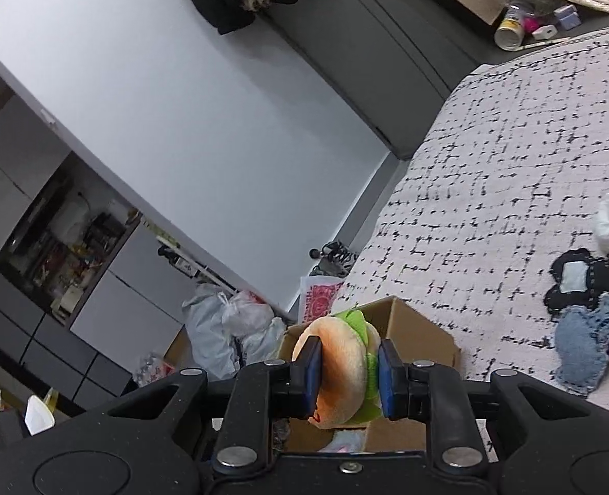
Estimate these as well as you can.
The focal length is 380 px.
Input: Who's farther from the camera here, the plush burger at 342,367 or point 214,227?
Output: My answer is point 214,227.
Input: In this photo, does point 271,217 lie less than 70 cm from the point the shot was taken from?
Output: Nope.
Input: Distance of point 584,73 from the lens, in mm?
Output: 372 mm from the camera.
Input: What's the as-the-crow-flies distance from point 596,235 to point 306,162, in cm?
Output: Around 135.2 cm, point to point.
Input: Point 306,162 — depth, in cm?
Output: Roughly 151.4 cm.
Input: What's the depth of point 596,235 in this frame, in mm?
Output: It's roughly 218 mm from the lens.
